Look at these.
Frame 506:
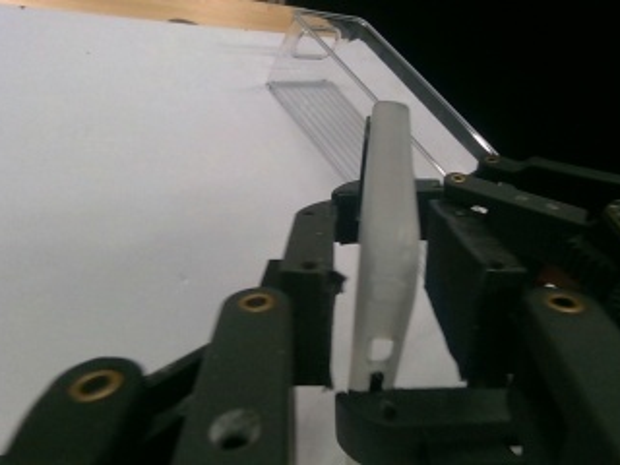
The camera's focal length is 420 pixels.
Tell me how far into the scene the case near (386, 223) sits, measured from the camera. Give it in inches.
3.6

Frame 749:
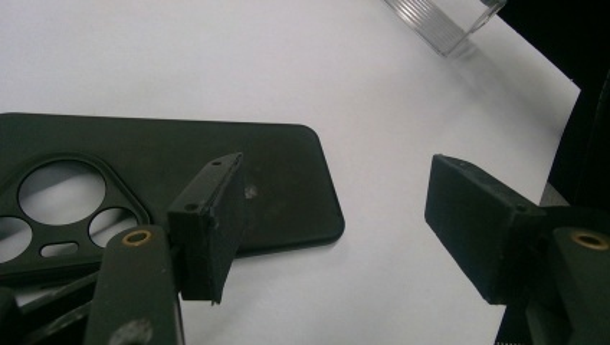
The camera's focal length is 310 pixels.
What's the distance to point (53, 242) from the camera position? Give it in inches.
4.7

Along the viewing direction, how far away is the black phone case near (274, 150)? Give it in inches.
7.2

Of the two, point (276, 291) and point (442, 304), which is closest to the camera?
point (276, 291)

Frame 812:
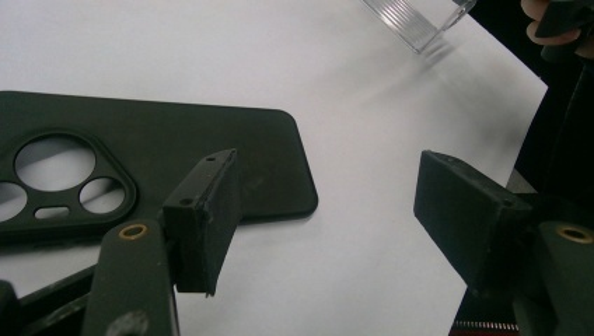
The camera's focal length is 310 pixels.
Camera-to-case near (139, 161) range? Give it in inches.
6.0

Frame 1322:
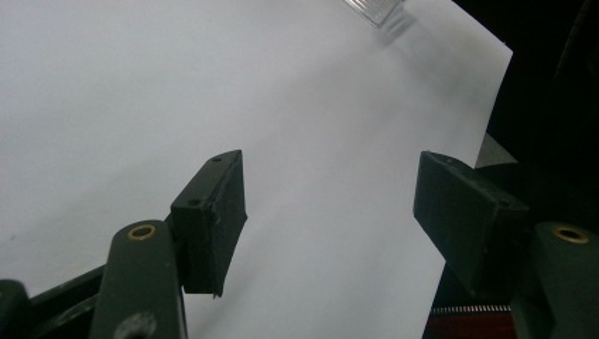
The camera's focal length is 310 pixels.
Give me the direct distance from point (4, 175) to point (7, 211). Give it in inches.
0.7

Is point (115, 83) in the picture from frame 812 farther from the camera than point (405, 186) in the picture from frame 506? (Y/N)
Y

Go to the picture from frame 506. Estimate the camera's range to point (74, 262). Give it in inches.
8.7

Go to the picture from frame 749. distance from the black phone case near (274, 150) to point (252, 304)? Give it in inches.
3.3

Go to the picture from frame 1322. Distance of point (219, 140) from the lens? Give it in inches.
7.4

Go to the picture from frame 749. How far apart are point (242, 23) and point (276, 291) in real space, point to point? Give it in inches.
7.8

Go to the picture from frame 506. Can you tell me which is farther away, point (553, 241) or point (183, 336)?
point (183, 336)

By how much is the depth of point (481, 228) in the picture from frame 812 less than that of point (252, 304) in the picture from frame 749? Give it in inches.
2.8

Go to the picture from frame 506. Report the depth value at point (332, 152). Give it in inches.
14.7

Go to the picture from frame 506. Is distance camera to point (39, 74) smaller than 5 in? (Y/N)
N

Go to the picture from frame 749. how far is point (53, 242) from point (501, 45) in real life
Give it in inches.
20.3

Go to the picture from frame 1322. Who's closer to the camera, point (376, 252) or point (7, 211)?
point (7, 211)

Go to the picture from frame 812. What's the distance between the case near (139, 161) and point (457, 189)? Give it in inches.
5.6

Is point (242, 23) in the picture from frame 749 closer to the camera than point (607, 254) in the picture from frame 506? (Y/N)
N

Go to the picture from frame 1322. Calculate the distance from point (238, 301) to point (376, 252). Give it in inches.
3.6

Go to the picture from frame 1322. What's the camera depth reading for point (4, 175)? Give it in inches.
5.3

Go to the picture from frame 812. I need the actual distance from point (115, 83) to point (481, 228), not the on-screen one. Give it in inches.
7.8

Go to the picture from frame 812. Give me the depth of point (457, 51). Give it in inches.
16.0

